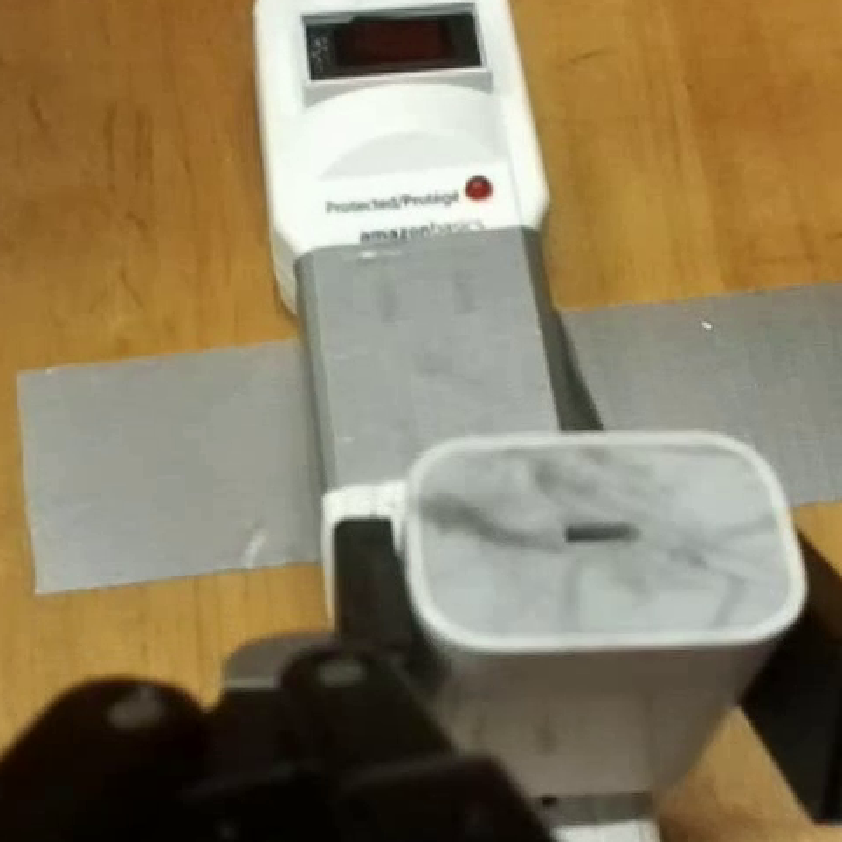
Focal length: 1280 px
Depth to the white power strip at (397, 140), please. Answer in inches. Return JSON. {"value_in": 9.1}
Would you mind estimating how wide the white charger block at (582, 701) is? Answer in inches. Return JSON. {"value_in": 1.6}
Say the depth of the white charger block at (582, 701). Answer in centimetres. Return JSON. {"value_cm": 14.6}
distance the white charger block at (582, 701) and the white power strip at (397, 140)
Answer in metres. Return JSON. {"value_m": 0.126}
